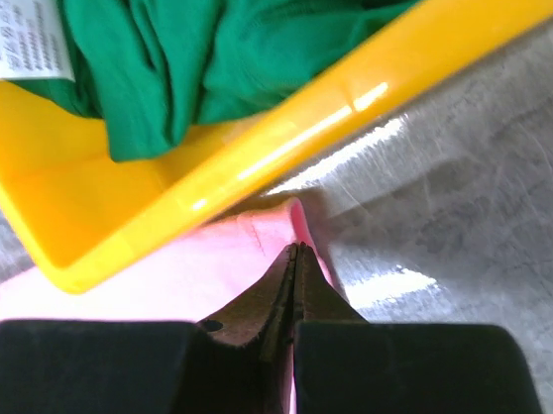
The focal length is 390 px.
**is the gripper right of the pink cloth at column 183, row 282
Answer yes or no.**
Yes.

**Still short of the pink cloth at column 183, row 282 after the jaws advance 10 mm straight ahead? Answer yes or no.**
Yes.

